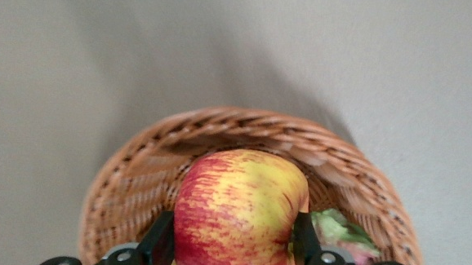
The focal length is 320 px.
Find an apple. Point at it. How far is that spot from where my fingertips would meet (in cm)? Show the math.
Where the fingertips would meet: pixel (235, 239), depth ~ 16.4 cm
Apple: pixel (240, 200), depth ~ 12.6 cm
Ahead = object depth - fingertip depth = 12.6 - 16.4 = -3.8 cm
Right of the fingertips ~ 0.5 cm
Down from the fingertips ~ -3.0 cm
Total distance = sqrt(ahead**2 + right**2 + down**2) = sqrt((-3.8)**2 + 0.5**2 + (-3.0)**2) = 4.9 cm
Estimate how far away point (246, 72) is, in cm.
25.6
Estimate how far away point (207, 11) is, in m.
0.250
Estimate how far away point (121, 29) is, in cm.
25.9
